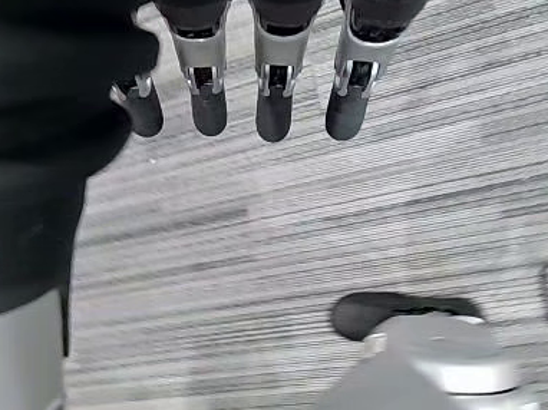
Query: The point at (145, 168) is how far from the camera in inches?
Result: 26.5
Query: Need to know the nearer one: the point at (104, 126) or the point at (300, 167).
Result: point at (104, 126)
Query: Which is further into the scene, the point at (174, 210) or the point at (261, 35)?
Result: point at (174, 210)
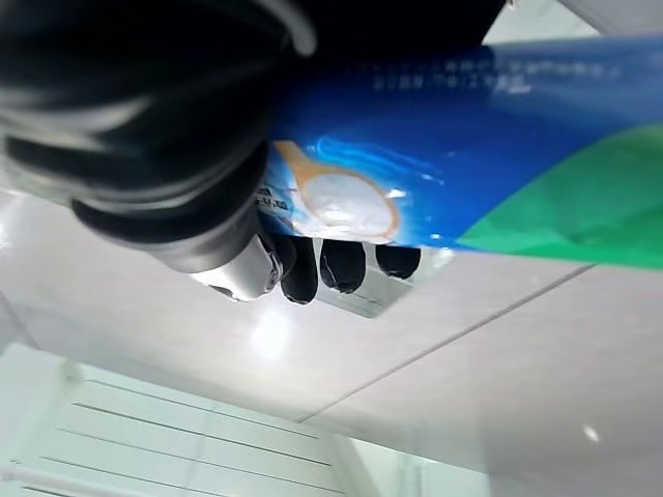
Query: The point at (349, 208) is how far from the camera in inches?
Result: 3.5
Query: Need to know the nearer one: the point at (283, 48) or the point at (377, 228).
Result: point at (283, 48)
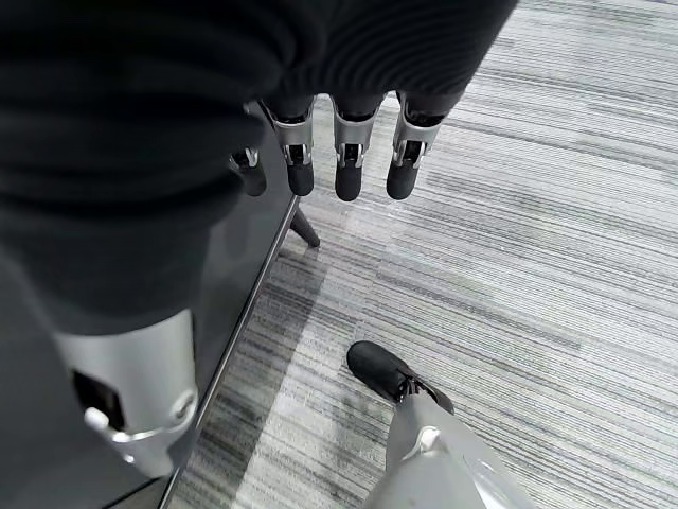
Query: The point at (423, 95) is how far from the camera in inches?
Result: 3.2
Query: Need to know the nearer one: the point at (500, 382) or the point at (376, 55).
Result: point at (376, 55)
